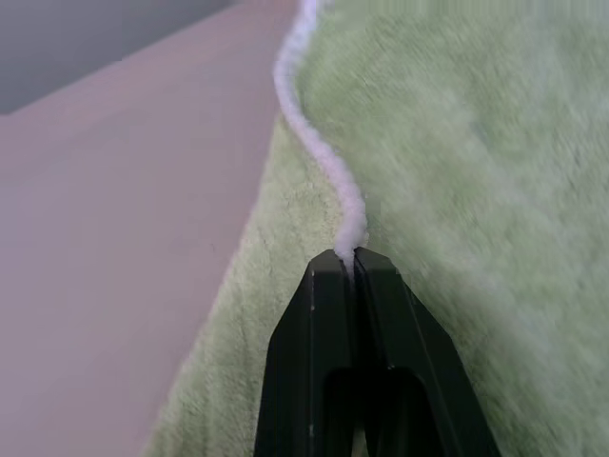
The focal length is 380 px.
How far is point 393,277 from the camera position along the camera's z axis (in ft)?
0.246

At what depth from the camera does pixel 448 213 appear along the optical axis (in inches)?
3.87

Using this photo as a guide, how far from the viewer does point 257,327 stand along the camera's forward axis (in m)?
0.096

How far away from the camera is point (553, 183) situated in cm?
9.7

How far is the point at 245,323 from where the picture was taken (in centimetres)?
9.7

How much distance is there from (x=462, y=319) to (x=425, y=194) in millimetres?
35

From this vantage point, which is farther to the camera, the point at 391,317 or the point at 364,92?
the point at 364,92

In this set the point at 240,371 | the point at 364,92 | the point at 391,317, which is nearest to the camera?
the point at 391,317

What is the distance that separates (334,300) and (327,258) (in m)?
0.014

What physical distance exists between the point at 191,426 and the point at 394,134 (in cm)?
9.4

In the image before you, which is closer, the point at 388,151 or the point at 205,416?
the point at 205,416

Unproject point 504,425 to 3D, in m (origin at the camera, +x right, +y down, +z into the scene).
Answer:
(0.038, 0.038, 0.072)

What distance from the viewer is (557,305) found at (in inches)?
3.23

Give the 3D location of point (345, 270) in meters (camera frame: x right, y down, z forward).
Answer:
(0.009, 0.009, 0.083)

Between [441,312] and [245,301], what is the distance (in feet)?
0.164

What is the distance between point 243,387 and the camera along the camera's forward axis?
0.283 ft

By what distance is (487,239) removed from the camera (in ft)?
0.304

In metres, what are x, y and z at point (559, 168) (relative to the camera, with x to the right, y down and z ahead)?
(0.067, -0.017, 0.099)

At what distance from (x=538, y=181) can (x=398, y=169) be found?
36 millimetres

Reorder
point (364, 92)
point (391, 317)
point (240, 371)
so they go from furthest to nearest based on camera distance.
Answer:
1. point (364, 92)
2. point (240, 371)
3. point (391, 317)

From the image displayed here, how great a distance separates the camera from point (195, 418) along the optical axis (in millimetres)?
84

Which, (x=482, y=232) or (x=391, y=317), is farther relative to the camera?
(x=482, y=232)

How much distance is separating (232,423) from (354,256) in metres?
0.046
